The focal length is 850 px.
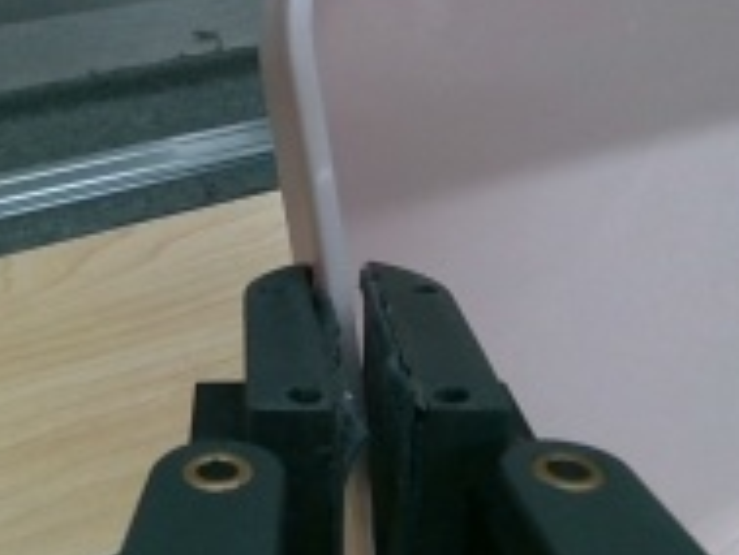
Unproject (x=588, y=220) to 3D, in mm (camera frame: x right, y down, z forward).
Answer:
(45, -12, 188)

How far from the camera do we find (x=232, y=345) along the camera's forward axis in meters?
0.352

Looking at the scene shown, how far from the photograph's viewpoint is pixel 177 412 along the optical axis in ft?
1.069

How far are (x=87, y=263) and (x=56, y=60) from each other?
117.4 cm

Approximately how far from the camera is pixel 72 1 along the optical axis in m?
1.519

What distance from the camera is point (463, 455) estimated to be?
8.1 cm

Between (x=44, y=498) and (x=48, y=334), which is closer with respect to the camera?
(x=44, y=498)

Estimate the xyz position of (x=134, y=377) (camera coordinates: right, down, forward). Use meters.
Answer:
(-0.095, 0.040, 0.332)

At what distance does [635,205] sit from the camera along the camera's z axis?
0.193 m

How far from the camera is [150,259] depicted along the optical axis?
1.233 ft

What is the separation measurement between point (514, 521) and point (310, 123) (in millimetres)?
58

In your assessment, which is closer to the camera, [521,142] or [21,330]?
[521,142]

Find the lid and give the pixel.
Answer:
(690,173)

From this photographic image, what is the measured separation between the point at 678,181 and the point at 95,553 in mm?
216

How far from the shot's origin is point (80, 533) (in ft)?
0.937

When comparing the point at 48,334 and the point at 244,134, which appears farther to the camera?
the point at 244,134

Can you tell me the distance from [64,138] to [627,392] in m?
1.228

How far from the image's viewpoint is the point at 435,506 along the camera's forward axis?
82mm
